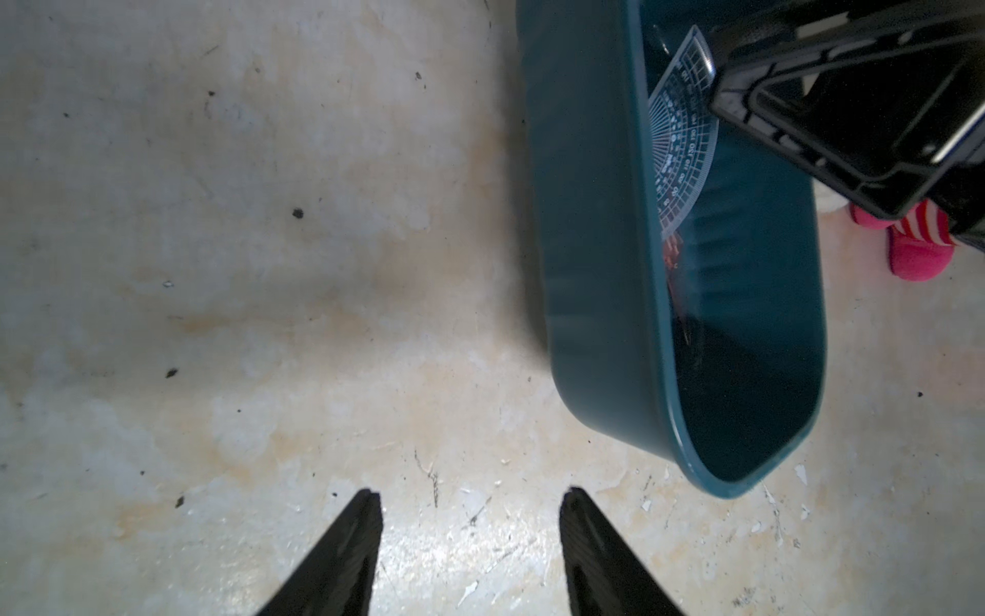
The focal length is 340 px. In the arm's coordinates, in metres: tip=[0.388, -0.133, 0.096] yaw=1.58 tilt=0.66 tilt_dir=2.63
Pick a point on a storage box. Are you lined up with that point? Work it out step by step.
Storage box: pixel (586, 213)
Spot straight below the gripper: (417, 433)
Gap right in the image ~ 0.048 m
Gap up in the image ~ 0.087 m
Image right, in the arm's axes = (cos(yaw), sin(yaw)) = (cos(1.58), sin(1.58)) = (-0.009, 1.000)
Image up, in the arm's axes = (-sin(yaw), cos(yaw)) = (-1.000, -0.009)
Move = gap right * image right + gap up * image up = 0.048 * (-0.009, 1.000) + 0.087 * (-1.000, -0.009) = (-0.087, 0.047) m
New position = tip + move = (0.388, -0.133) + (-0.087, 0.047) = (0.301, -0.086) m
Length of the move = sqrt((-0.087)**2 + 0.047**2) = 0.099 m
Lined up (within 0.02 m)? 0.099 >= 0.02, so no
